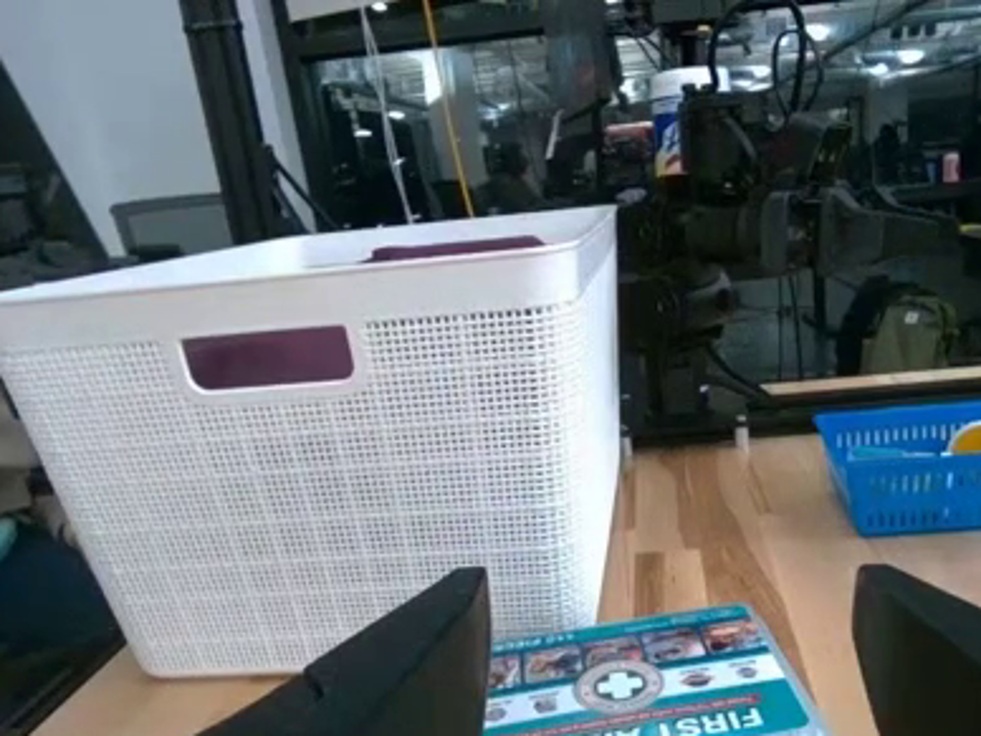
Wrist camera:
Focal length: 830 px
[request] Estimate the left/right move needed to align the gripper with the white basket located at (345,403). In cm, please.
[reply] left 13.6
[request] Along the approach direction, how far is the white basket located at (345,403) past the fingertips? In cm, please.
[reply] 27.4
